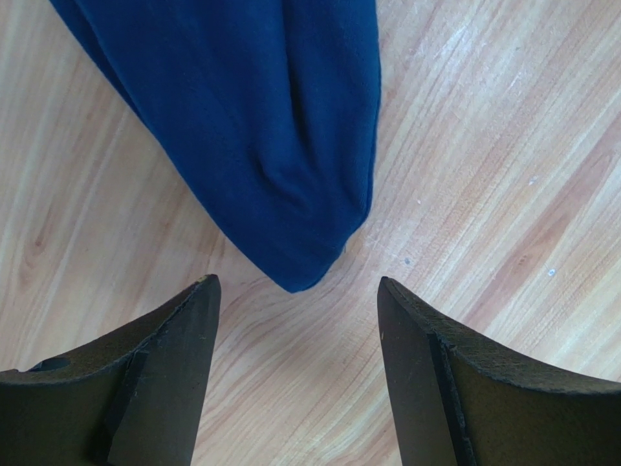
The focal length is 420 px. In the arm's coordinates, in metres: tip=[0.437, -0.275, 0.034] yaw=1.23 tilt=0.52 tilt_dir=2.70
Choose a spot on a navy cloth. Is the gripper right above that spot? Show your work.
Navy cloth: pixel (244, 76)
Where the gripper would land: (296, 270)
Error right in the picture ≈ -0.018 m
Error up in the picture ≈ 0.071 m
Picture right, in the arm's axes = (cos(yaw), sin(yaw)) = (cos(1.23), sin(1.23)) = (0.334, 0.942)
Picture up, in the arm's axes = (-sin(yaw), cos(yaw)) = (-0.942, 0.334)
Move = error right * picture right + error up * picture up = -0.018 * (0.334, 0.942) + 0.071 * (-0.942, 0.334) = (-0.073, 0.007) m
Target = tip + move = (0.437, -0.275) + (-0.073, 0.007) = (0.364, -0.268) m
Distance to move = sqrt((-0.073)^2 + 0.007^2) = 0.073 m
Lined up (within 0.02 m)? 0.073 >= 0.02, so no
